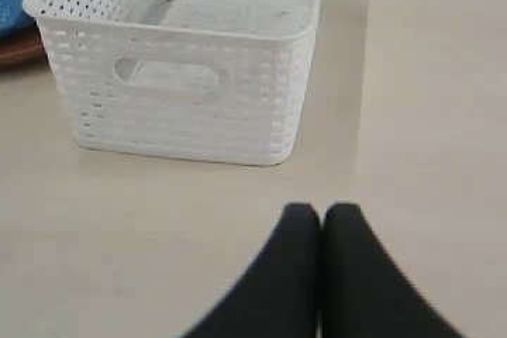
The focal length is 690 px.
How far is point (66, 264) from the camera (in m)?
0.329
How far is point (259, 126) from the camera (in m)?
0.369
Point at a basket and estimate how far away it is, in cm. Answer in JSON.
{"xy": [178, 16], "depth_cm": 52.6}
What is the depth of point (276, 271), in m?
0.091
